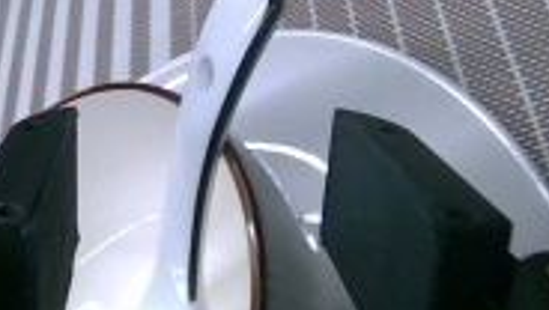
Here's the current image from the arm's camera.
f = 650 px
How far into the scene is the white spoon at (210, 123), counting from the camera? No need to be exact. Say it as you would aloud.
twelve centimetres
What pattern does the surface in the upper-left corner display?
Light and grey stripes
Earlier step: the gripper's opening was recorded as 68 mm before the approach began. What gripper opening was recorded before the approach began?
The recorded gripper opening was 68 mm.
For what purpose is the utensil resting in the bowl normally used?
It is normally used for scooping and eating food such as soup.
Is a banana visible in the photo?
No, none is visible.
